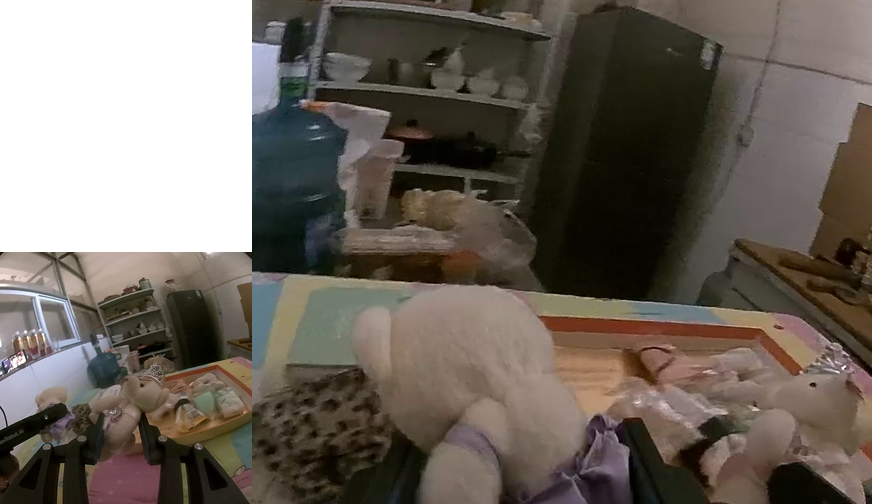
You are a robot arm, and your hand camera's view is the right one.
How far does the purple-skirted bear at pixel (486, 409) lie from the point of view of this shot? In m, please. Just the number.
0.09
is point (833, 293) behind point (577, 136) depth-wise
no
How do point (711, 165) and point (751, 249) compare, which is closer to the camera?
point (751, 249)
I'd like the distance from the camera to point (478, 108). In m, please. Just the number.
2.07
